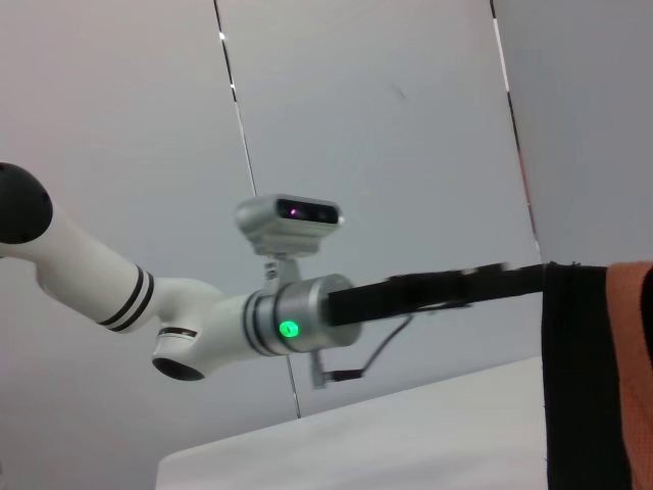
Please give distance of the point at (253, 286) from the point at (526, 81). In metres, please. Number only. 0.492
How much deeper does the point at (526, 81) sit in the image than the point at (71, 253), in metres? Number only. 0.396
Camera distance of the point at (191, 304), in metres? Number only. 0.552
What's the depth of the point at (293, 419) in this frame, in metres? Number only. 0.908
